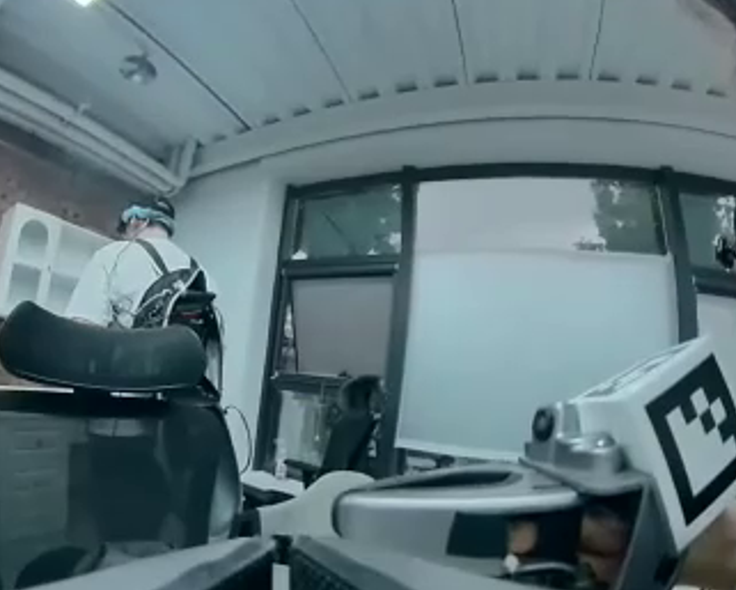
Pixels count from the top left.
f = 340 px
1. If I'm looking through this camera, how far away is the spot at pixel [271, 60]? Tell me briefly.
About 1.85 metres from the camera.
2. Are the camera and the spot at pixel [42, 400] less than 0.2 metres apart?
no
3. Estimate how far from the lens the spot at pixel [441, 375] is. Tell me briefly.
Close to 2.07 metres.
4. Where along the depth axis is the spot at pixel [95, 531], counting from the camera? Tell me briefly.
Estimated at 0.38 metres.
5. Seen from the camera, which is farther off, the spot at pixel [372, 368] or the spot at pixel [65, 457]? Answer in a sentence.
The spot at pixel [372, 368] is farther.
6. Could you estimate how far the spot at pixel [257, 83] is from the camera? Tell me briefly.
About 2.01 metres from the camera.
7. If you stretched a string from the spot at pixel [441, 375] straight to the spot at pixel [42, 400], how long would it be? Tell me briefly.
Approximately 1.97 metres.
